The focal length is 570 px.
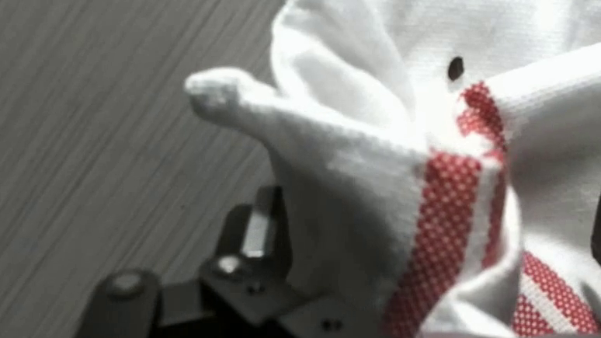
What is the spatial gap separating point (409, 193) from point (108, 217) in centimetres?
9.6

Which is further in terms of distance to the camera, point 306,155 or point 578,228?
point 578,228

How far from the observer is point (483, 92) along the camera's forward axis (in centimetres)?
15.9

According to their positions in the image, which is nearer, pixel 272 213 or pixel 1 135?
pixel 272 213

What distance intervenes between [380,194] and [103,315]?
62 mm

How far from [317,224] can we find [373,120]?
0.030m

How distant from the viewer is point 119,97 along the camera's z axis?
16.9cm

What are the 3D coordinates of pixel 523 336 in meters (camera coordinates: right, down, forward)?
(0.063, 0.047, 0.160)

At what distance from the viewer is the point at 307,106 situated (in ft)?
0.426

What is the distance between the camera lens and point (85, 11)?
0.534 ft

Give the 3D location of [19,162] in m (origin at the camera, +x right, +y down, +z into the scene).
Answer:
(-0.082, -0.002, 0.171)

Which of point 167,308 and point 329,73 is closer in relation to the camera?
point 167,308

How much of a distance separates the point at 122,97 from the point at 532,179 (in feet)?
0.417

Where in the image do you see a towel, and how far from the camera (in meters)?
(445, 189), 0.129 meters

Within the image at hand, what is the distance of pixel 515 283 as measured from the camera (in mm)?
144

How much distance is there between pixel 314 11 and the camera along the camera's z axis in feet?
0.471

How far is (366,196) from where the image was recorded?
0.130 metres

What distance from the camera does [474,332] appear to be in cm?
13.4
